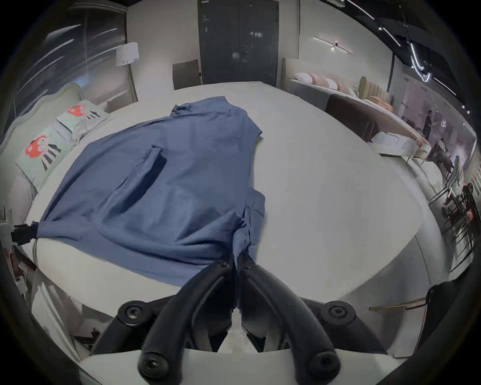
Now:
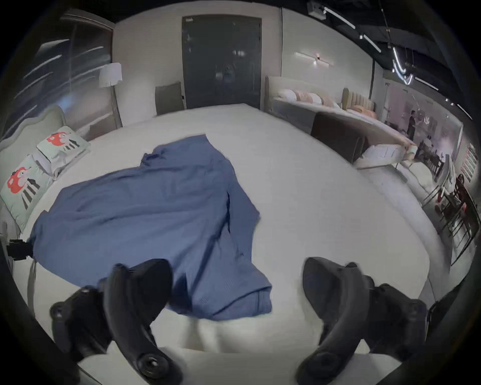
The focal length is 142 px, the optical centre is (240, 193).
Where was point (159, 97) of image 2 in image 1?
[176, 73]
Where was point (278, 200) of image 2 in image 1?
[280, 133]
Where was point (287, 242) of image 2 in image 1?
[284, 152]
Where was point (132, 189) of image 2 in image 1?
[165, 127]
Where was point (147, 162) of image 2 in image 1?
[177, 112]
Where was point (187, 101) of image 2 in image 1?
[204, 78]
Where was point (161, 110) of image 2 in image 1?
[178, 86]
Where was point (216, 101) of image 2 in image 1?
[232, 79]
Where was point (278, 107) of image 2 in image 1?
[294, 88]
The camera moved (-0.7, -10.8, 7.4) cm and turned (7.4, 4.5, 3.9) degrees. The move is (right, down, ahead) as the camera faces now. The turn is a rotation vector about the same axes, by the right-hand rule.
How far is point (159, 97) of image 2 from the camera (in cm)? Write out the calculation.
In image 1: (176, 73)
Lens distortion: too large to triangulate
Estimated depth ≈ 140.8 cm
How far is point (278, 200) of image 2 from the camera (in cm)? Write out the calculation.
In image 1: (280, 133)
Lens distortion: too large to triangulate
Estimated depth ≈ 22.9 cm
